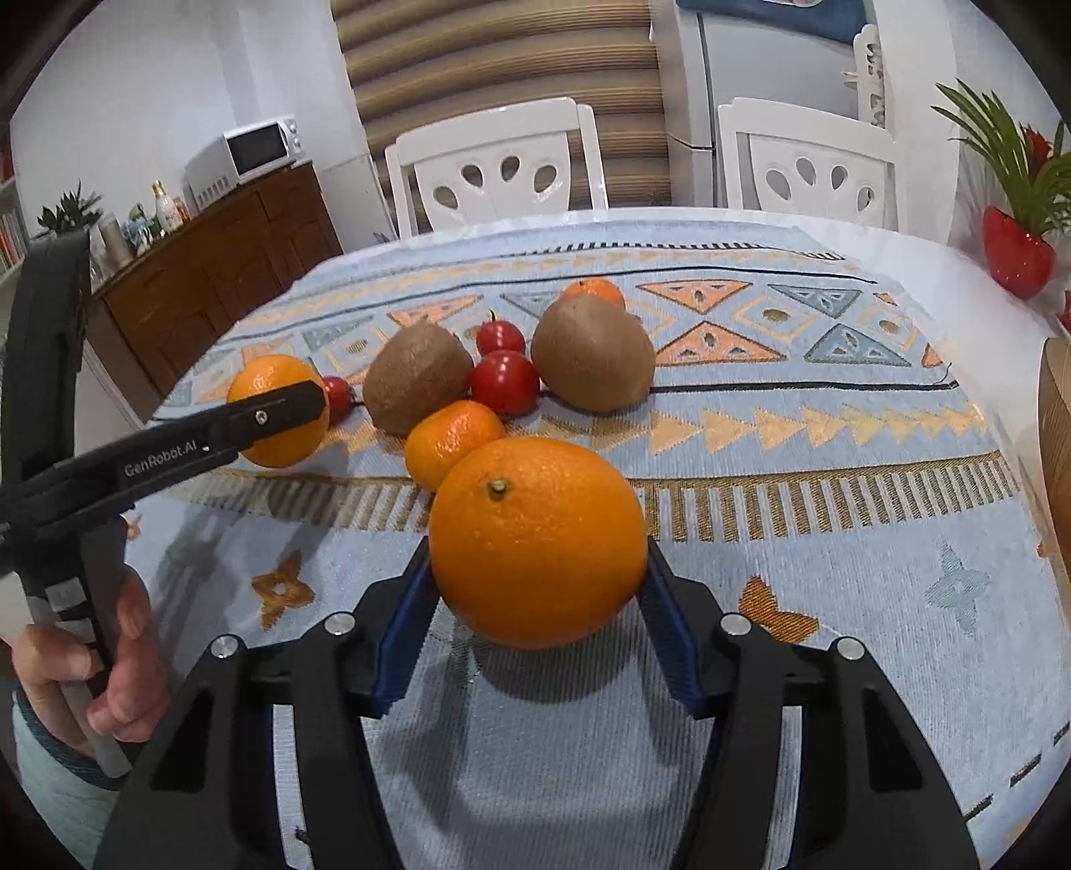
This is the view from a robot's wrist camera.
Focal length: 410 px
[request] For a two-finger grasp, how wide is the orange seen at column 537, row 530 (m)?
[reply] About 0.052 m
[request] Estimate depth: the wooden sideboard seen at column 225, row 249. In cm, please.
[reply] About 98.5 cm
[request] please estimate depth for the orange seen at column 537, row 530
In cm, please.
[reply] About 8.4 cm
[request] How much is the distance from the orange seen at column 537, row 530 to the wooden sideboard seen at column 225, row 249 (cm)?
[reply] About 153.7 cm
